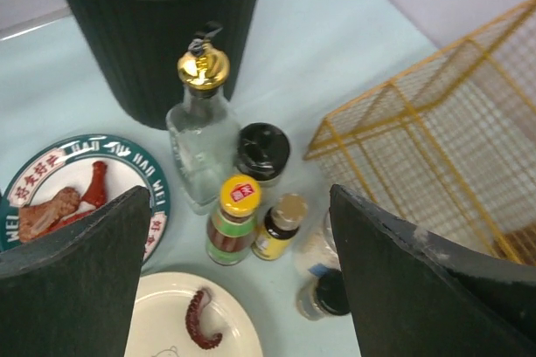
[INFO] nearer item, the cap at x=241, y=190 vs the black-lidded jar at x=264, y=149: cap
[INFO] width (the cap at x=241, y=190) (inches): 1.3
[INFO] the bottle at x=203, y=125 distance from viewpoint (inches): 12.1
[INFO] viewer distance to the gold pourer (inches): 10.0
